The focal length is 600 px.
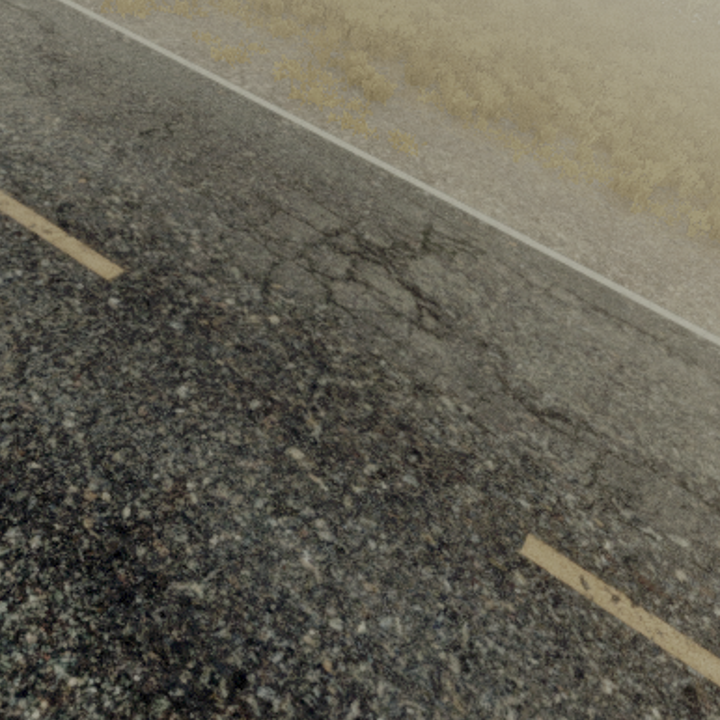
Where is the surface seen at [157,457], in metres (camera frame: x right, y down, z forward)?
(-1.40, 0.65, 4.52)

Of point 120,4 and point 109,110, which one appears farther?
point 120,4

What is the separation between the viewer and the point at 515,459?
4.92 metres

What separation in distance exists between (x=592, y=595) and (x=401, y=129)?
6726 mm

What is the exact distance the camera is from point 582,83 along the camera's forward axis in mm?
10246

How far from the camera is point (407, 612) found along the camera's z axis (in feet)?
13.5

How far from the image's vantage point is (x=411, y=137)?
847 centimetres

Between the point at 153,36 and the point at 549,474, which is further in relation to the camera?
the point at 153,36

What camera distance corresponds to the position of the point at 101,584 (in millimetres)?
4002

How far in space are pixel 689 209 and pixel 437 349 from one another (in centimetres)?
551

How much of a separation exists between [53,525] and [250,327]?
2.03 m

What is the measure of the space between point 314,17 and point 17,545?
32.1 feet

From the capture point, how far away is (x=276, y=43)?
9693 millimetres

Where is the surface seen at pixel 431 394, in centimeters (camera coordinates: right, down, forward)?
(64, 27, 521)

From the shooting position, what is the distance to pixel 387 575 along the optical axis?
13.9 feet

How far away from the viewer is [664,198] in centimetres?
861

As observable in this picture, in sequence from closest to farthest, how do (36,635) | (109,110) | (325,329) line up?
(36,635), (325,329), (109,110)

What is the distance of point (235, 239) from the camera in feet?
19.9

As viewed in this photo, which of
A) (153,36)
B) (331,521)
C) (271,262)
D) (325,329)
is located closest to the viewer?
(331,521)

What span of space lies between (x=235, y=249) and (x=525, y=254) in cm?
330

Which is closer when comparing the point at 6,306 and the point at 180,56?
the point at 6,306

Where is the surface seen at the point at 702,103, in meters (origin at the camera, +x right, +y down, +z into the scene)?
(7.04, -5.26, 11.02)

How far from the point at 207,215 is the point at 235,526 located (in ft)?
10.9
